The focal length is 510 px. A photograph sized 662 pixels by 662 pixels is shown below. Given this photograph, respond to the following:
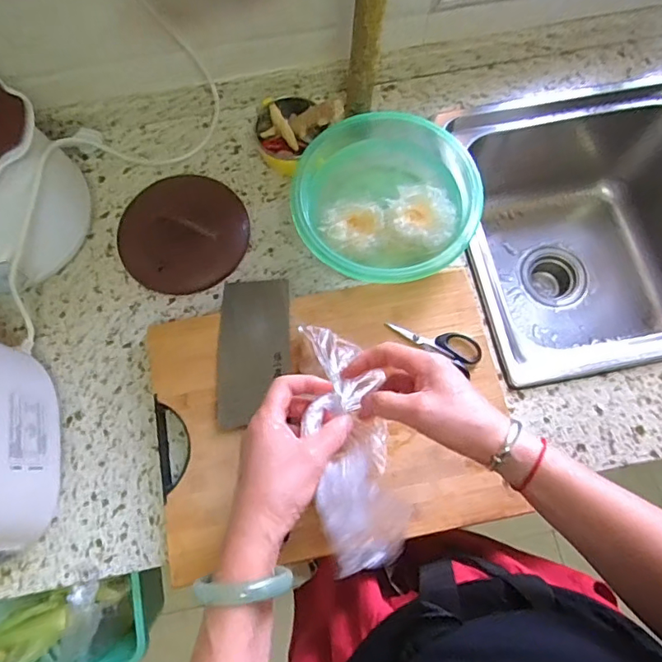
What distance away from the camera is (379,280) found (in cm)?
60.6

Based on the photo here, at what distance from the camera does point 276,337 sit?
0.60 metres

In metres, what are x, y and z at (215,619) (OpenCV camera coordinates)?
(-0.072, 0.181, 0.318)

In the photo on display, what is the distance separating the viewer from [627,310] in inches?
33.02

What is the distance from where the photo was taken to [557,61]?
745 millimetres

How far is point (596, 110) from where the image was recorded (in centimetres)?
75.6

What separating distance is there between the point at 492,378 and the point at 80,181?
550 mm

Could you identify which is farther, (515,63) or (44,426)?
(515,63)

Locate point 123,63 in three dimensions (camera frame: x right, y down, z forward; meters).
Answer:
(-0.262, -0.338, 0.642)

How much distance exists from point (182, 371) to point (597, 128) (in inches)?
30.35

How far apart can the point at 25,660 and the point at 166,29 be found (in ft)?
2.51

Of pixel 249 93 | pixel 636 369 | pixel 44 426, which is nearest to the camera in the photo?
pixel 44 426

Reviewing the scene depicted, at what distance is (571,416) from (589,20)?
1.839 ft

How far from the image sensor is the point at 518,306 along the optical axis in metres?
0.87

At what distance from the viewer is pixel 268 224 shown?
0.68 metres

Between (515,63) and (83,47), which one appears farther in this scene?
(515,63)

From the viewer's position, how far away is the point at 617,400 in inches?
23.84

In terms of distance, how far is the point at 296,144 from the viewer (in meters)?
0.66

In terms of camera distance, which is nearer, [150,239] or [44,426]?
[44,426]

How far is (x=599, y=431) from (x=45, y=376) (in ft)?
2.12

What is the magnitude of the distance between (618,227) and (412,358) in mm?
671

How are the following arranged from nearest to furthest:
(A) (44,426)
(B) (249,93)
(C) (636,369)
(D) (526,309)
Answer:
(A) (44,426), (C) (636,369), (B) (249,93), (D) (526,309)

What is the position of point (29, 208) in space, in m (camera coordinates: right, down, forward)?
(-0.322, -0.130, 0.541)
